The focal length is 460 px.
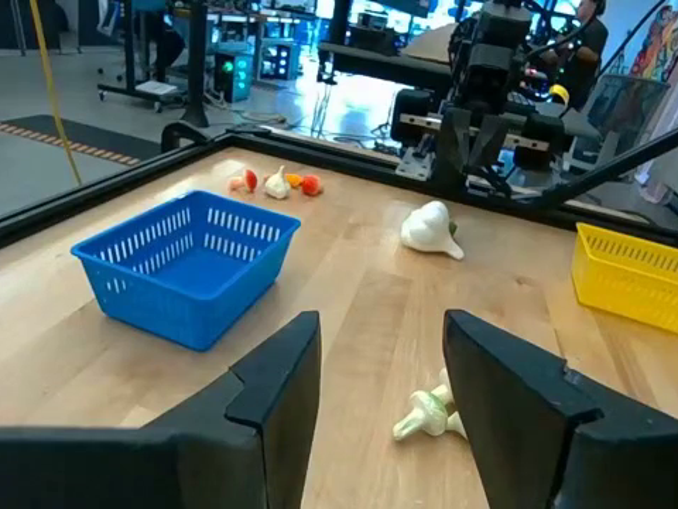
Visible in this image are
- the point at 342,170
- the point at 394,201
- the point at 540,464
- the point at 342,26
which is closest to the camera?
the point at 540,464

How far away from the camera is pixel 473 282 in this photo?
0.488 meters

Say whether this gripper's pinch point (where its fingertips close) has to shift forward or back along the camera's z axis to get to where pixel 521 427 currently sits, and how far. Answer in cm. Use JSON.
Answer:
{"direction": "back", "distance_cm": 4.0}

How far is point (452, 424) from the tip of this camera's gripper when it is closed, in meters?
0.214

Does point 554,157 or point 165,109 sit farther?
point 165,109

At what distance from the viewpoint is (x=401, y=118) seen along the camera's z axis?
54.5cm

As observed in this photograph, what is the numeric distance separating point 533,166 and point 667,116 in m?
3.840

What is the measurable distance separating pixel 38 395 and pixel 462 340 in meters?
0.276

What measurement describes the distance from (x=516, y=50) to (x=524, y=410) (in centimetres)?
55.3

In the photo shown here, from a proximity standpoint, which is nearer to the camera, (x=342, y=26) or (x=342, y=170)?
(x=342, y=170)

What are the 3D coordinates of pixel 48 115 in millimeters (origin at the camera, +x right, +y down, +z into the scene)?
(-2216, -1063, 3474)

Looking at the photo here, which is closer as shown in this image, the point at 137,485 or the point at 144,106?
the point at 137,485

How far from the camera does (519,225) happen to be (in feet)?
2.180

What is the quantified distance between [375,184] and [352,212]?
0.441 ft

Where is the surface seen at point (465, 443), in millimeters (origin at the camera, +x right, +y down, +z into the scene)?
(81, 120, 290)

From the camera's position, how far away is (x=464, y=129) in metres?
0.505

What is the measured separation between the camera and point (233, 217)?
426mm

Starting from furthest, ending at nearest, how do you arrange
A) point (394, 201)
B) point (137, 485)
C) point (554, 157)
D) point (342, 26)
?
point (342, 26)
point (394, 201)
point (554, 157)
point (137, 485)

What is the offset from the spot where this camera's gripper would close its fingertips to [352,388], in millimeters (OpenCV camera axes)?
(-1, 73, 208)

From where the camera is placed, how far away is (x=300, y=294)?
16.15 inches

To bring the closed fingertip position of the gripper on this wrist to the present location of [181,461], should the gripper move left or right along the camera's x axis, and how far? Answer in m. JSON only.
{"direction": "left", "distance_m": 0.023}

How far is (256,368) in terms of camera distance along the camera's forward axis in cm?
7.5

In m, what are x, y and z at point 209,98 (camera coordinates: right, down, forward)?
(-1.237, -1.494, 4.385)

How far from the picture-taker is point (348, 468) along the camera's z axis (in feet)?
0.853

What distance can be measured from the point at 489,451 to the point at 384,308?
332 mm

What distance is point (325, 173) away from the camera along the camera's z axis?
72.8 centimetres

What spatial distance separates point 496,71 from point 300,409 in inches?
19.85
